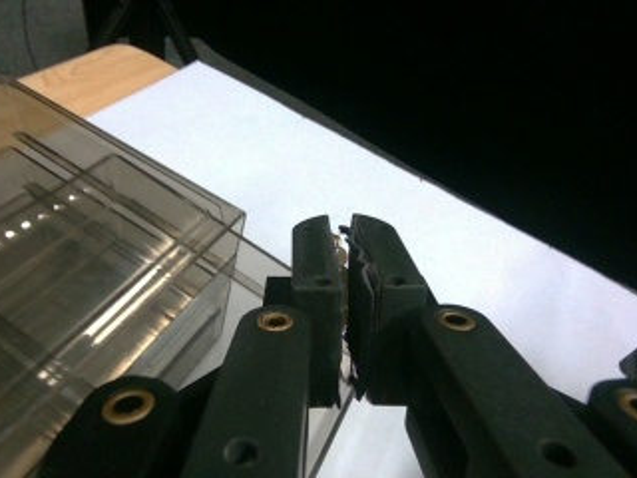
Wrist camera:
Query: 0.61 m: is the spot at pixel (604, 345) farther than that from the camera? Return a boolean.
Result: False
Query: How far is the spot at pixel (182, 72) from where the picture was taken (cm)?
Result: The spot at pixel (182, 72) sits about 41.6 cm away.
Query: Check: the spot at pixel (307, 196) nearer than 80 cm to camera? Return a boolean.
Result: True
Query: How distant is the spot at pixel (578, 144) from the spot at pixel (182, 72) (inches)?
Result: It comes to 23.3 in.
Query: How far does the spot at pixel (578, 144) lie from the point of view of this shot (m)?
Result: It's about 0.676 m away.
